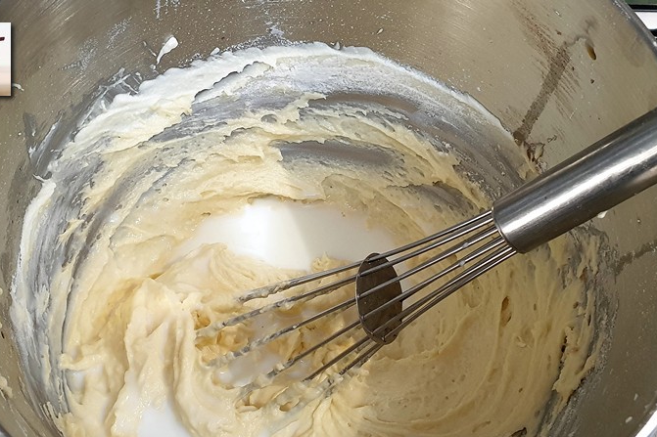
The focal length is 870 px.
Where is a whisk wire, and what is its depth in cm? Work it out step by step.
Location: (387, 307)
Opposite edges: (211, 363), (504, 240)
Span in pixels = √((504 - 211)² + (363 - 240)²) = 318 px
True span ≈ 10.1 cm
Distance from the camera = focal length × true span / span in pixels = 870 × 10.1 / 318 = 27.6 cm
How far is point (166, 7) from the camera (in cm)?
28.3
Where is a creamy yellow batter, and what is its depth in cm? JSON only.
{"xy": [169, 287], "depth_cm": 31.5}
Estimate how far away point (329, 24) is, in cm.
30.1
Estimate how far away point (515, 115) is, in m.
0.292
